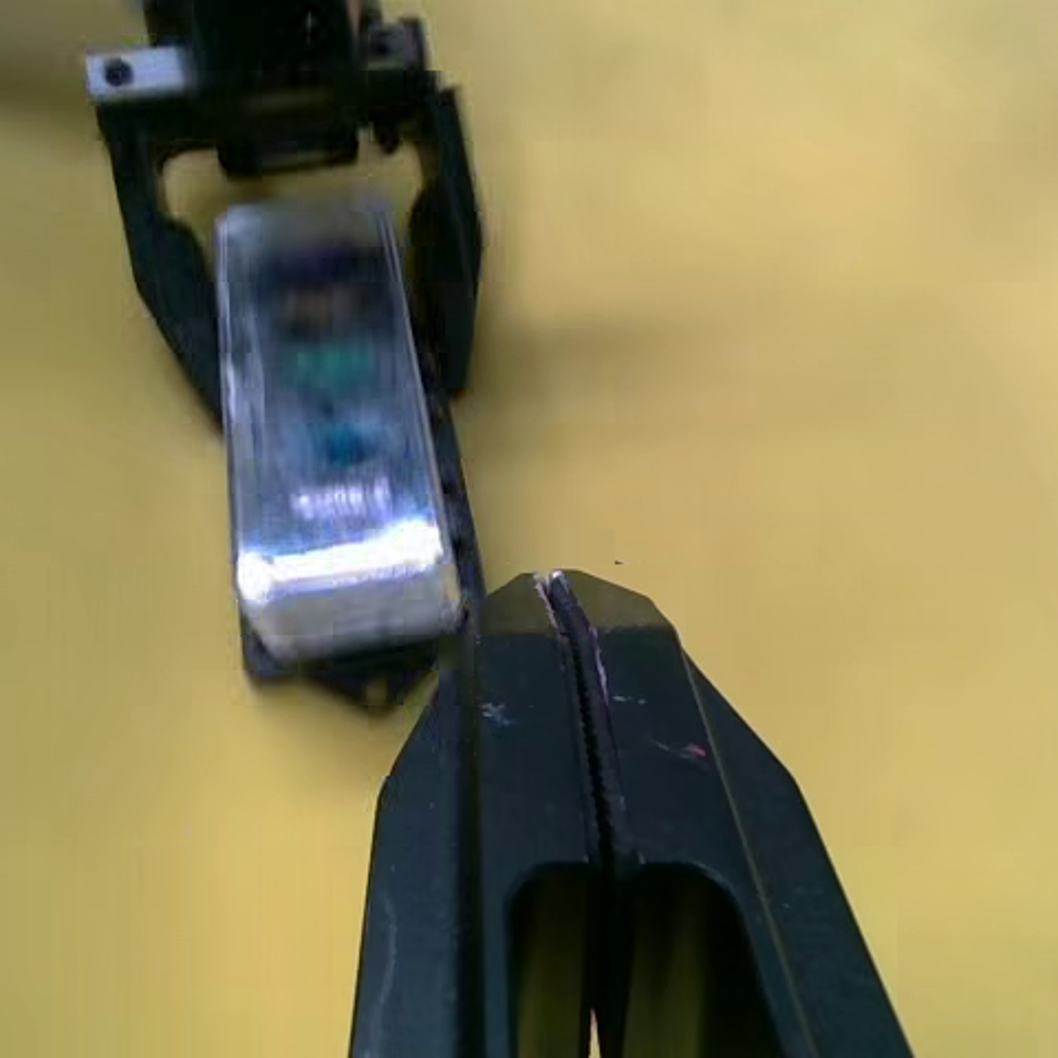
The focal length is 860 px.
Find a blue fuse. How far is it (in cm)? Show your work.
Pixel: (344, 556)
Endpoints: (227, 441), (424, 405)
Apparent span = sqrt((424 - 227)^2 + (441 - 405)^2) = 200 px
True span ≈ 3.9 cm
Distance from the camera = focal length * true span / apparent span = 860 * 3.9 / 200 = 16.8 cm
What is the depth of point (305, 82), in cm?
18.9
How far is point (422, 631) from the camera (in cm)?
16.4
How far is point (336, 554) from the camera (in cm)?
15.6
